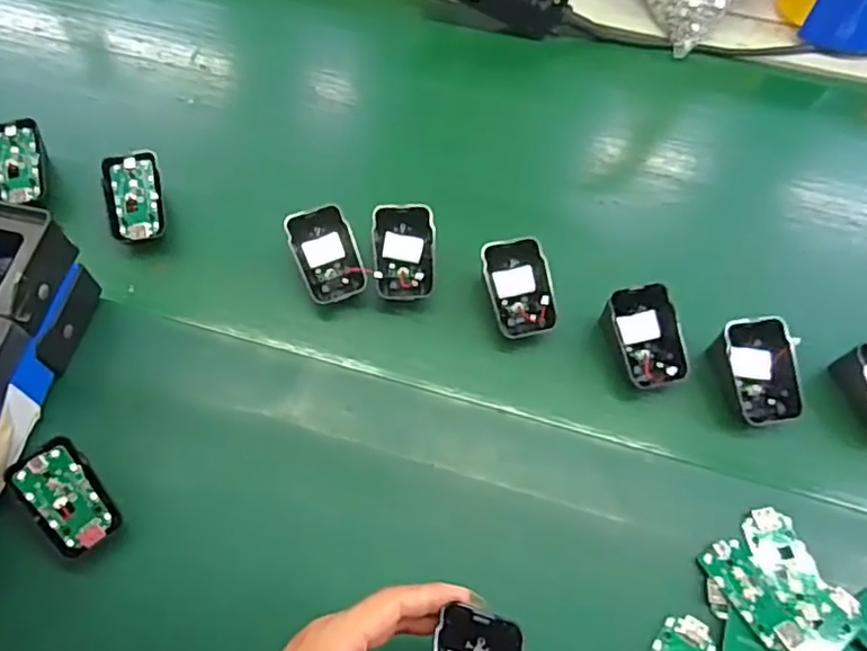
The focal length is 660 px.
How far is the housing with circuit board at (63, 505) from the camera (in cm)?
40.0
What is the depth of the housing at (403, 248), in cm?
48.7
